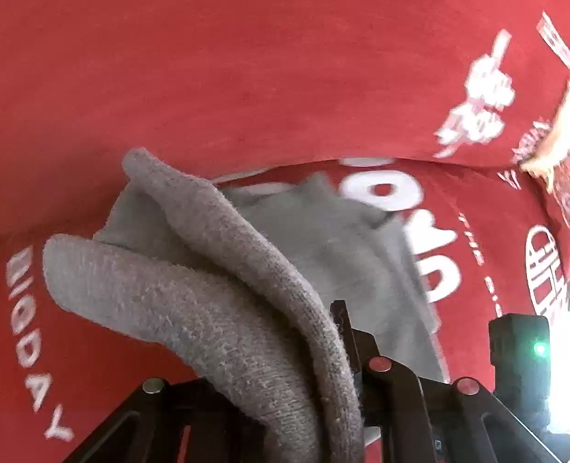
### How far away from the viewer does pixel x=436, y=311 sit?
It's about 31.8 centimeters away.

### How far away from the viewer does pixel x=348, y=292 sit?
It's about 27.2 centimeters away.

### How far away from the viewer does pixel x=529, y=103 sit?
It's about 30.2 centimeters away.

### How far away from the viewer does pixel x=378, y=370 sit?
It's about 7.8 centimeters away.

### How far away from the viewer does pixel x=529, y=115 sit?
It's about 33.6 centimeters away.

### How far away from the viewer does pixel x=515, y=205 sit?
It's about 48.2 centimeters away.

